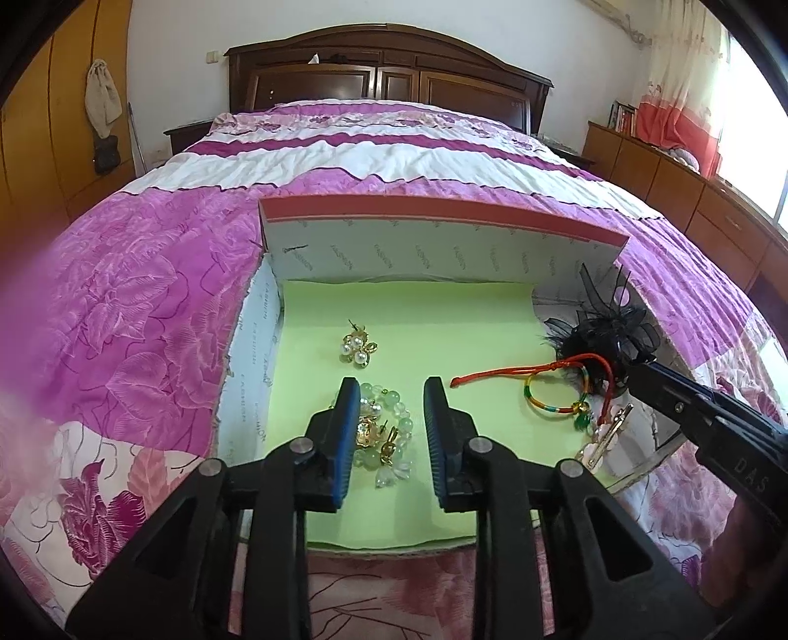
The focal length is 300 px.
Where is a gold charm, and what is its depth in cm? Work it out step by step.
Location: (357, 347)
Endpoints: (343, 339), (374, 351)
Apparent span = √((374 − 343)² + (351 − 339)²) = 33 px
True span ≈ 2.1 cm
Distance = focal length × true span ÷ apparent span = 300 × 2.1 ÷ 33 = 19.1 cm
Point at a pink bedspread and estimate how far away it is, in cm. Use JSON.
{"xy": [148, 247], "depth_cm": 24.2}
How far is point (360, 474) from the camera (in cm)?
13.1
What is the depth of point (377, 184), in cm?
40.7
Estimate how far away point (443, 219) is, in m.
0.173
